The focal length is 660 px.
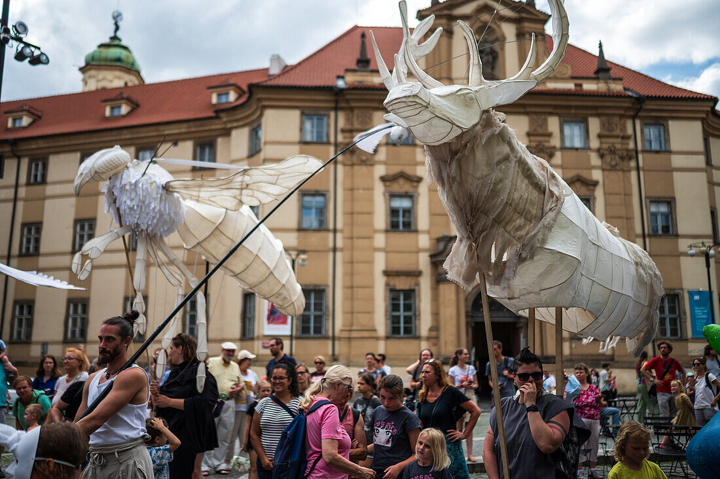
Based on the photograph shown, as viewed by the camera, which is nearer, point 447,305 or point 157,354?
point 157,354

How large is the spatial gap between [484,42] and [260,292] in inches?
761

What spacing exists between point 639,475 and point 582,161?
2211cm

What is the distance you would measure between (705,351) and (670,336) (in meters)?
15.3

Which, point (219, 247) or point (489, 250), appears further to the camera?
point (219, 247)

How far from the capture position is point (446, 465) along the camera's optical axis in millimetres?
5070

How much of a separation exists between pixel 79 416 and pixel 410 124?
2.86 meters

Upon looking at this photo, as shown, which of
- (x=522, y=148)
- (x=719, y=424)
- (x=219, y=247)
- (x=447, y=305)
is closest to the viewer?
(x=719, y=424)

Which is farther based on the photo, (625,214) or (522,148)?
(625,214)

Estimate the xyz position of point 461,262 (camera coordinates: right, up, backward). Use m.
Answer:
(0.84, -0.19, -5.52)

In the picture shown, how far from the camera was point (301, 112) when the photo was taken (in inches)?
997

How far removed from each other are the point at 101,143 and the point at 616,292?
27693 mm

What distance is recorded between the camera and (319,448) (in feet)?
16.2

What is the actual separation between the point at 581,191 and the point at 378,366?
49.0ft

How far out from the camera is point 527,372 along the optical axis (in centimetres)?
431

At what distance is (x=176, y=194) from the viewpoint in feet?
30.2

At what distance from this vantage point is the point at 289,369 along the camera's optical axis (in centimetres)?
607

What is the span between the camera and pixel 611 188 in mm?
25203

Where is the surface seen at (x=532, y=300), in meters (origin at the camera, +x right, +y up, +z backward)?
(1.40, -0.50, -5.38)

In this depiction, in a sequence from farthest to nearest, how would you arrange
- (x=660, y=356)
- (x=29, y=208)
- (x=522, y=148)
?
(x=29, y=208) > (x=660, y=356) > (x=522, y=148)

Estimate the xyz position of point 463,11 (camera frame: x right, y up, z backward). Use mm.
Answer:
(4035, 8872, -25719)

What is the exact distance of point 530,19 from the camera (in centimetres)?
2588

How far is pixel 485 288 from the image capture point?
5207 millimetres
